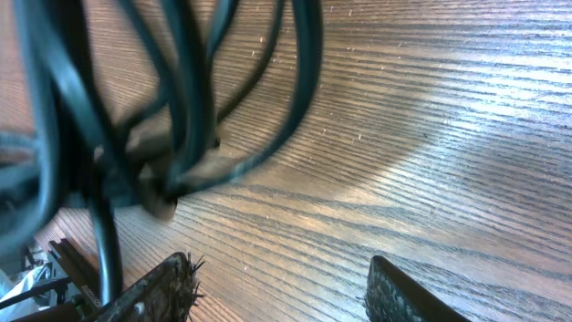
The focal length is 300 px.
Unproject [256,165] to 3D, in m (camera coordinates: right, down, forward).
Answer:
(-0.020, 0.003, 0.206)

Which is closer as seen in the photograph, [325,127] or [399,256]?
[399,256]

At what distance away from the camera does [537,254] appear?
0.120m

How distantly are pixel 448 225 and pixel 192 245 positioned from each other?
0.196 metres

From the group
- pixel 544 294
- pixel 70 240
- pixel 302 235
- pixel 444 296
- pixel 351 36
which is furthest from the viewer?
pixel 70 240

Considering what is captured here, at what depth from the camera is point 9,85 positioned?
0.573 meters

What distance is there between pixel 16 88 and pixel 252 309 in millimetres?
632

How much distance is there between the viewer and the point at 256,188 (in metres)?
0.207

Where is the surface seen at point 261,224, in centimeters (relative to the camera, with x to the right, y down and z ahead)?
(-1.7, 4.4, 20.5)

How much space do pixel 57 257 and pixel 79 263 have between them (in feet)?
0.114

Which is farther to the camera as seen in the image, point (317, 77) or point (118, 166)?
point (317, 77)

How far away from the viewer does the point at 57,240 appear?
0.435 metres

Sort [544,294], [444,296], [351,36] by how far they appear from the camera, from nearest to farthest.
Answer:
[544,294] < [444,296] < [351,36]

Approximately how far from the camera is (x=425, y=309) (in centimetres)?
6.1

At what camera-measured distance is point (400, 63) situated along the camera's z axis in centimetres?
15.0

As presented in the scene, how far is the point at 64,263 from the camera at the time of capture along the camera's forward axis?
1.200 ft

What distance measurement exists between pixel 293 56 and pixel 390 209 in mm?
109

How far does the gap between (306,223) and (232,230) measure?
0.067 metres

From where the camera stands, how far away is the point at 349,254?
167mm

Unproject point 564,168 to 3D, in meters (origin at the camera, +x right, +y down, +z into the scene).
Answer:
(0.109, 0.003, 0.116)

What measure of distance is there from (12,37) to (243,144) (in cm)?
62.9

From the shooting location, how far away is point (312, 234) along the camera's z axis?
7.15 inches

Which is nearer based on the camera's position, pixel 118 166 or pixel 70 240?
pixel 118 166
